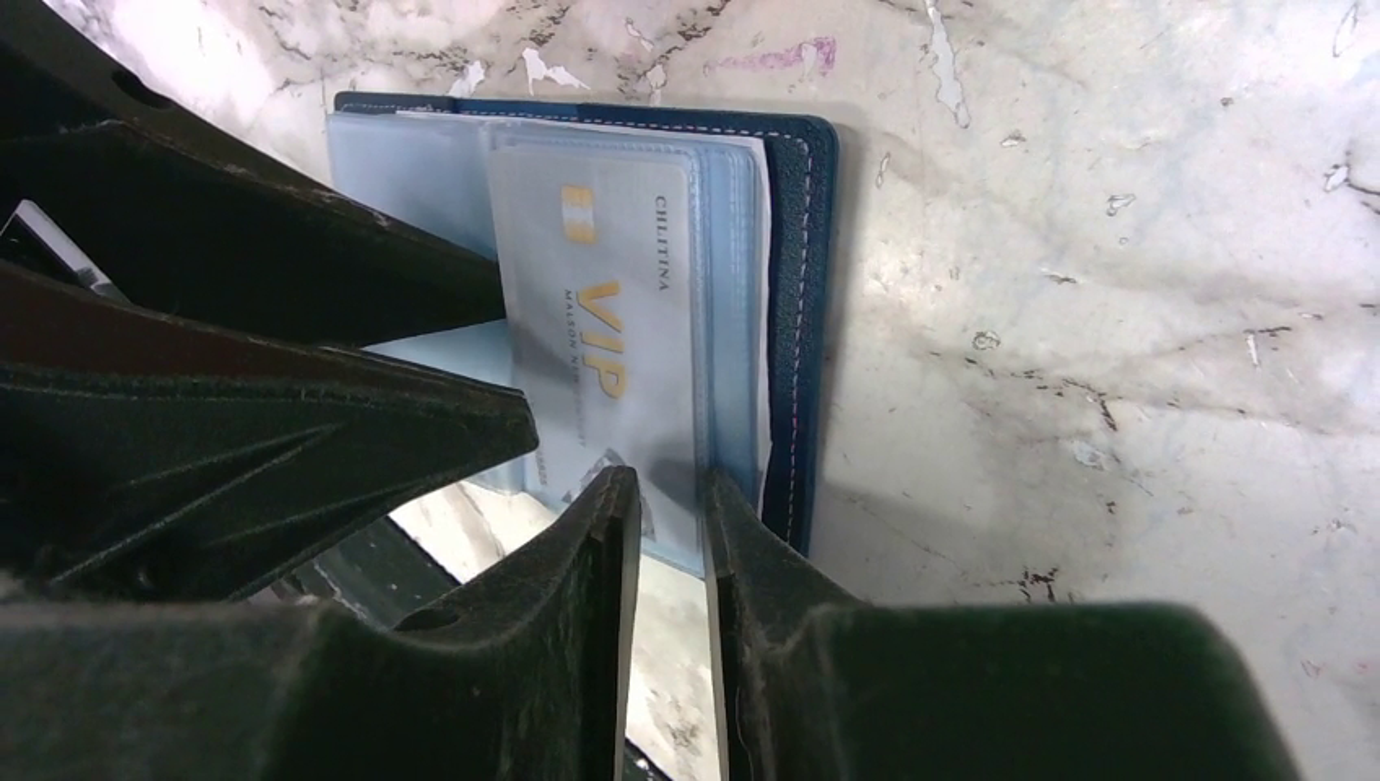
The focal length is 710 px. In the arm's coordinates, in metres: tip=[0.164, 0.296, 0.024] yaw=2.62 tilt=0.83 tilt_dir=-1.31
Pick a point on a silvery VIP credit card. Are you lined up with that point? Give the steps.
Silvery VIP credit card: at (591, 210)
Going straight down, the gripper lands at: (683, 475)
Error right in the picture ≈ -0.019 m
Error up in the picture ≈ 0.055 m
Picture right, in the arm's axes = (cos(yaw), sin(yaw)) = (cos(2.62), sin(2.62)) = (-0.867, 0.498)
Picture up, in the arm's axes = (-sin(yaw), cos(yaw)) = (-0.498, -0.867)
Move = error right * picture right + error up * picture up = -0.019 * (-0.867, 0.498) + 0.055 * (-0.498, -0.867) = (-0.011, -0.057) m
Goal = tip + move = (0.164, 0.296) + (-0.011, -0.057) = (0.153, 0.239) m
Distance to move = sqrt((-0.011)^2 + (-0.057)^2) = 0.058 m
Lined up (within 0.02 m)? 0.058 >= 0.02, so no
